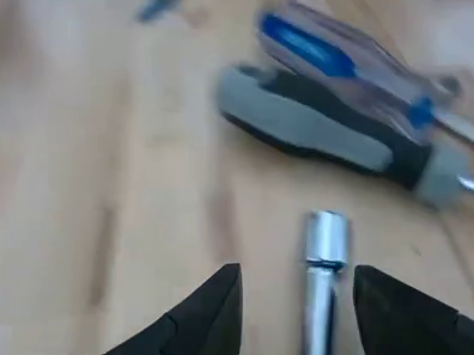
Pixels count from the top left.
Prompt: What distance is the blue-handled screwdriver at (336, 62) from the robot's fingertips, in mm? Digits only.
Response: 102

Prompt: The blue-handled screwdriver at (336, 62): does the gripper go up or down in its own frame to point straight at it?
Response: up

